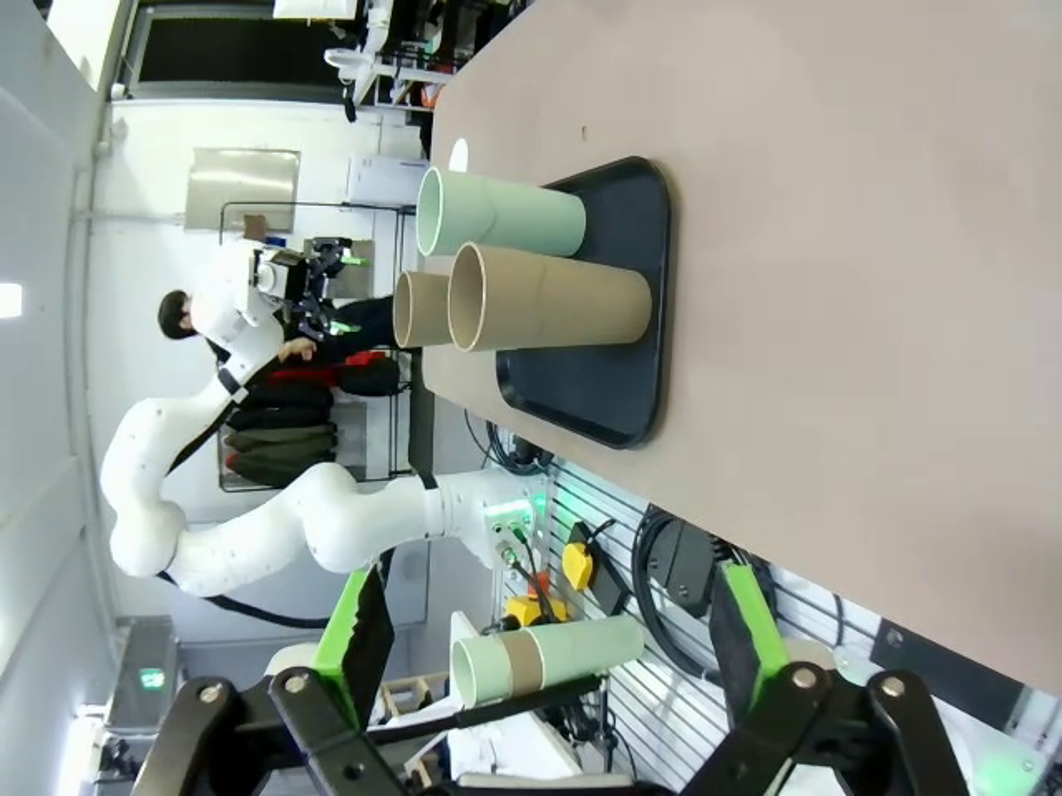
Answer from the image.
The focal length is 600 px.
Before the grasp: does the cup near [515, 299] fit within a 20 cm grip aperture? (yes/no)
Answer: yes
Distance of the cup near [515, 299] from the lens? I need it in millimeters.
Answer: The distance from the camera to the cup near [515, 299] is 436 mm.
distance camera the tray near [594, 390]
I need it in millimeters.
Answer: Looking through the camera, the tray near [594, 390] is about 591 mm away.
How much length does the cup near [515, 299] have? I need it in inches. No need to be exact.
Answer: The longest side of the cup near [515, 299] is approximately 7 in.
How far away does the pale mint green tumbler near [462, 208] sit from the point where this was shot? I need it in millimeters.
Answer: Along the camera's viewing axis, the pale mint green tumbler near [462, 208] is 517 mm out.
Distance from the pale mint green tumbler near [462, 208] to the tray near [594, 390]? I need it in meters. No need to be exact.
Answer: The direct distance between the tray near [594, 390] and the pale mint green tumbler near [462, 208] works out to 0.22 m.
